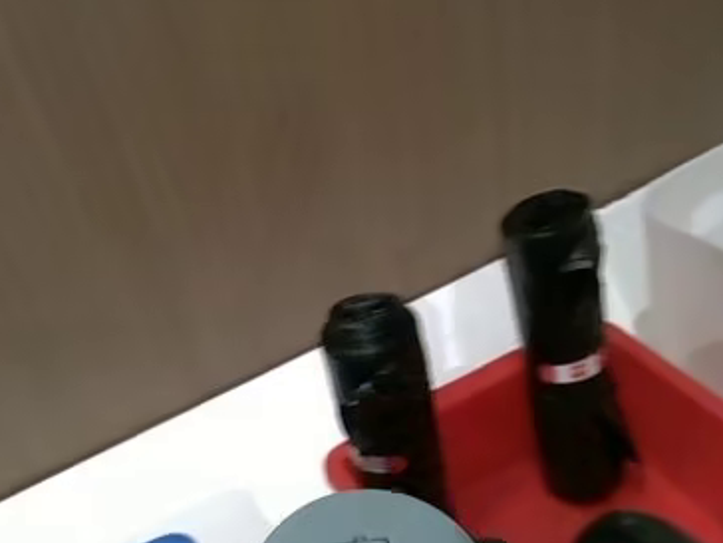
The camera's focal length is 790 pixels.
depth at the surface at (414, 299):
59.8 cm
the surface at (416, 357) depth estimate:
32.0 cm
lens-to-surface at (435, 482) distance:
35.7 cm
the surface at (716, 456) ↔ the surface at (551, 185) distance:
28.9 cm
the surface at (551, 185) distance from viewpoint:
61.9 cm
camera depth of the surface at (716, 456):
37.5 cm
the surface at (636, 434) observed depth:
42.5 cm
